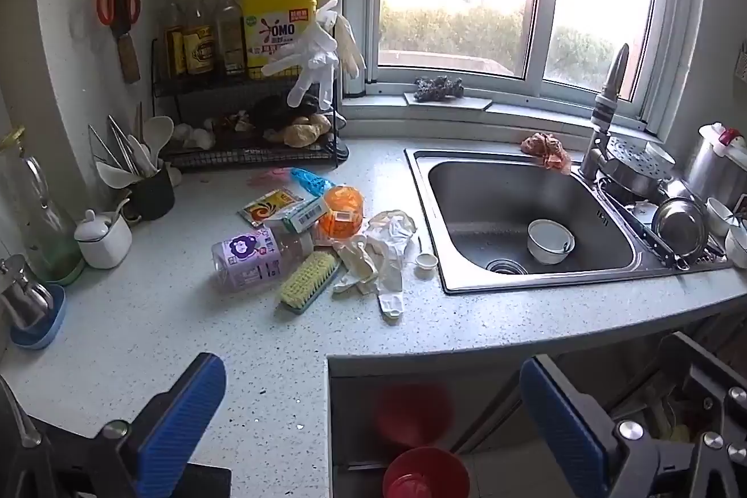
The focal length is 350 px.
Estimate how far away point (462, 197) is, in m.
0.756
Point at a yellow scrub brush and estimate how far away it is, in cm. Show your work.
Position in the image: (308, 281)
Edge pixels: (284, 308), (333, 254)
Size in pixels = sqrt((333 - 284)**2 + (308 - 254)**2) = 73 px
Physical size ~ 9.2 cm
Depth = focal length * physical size / size in pixels = 350 * 9.2 / 73 = 44.1 cm
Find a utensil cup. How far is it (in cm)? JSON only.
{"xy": [149, 190], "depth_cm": 49.4}
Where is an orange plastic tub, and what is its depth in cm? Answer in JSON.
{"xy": [343, 218], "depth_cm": 45.6}
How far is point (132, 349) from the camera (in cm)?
34.6
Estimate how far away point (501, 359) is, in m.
0.386
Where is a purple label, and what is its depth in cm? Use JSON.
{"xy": [257, 258], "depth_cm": 40.2}
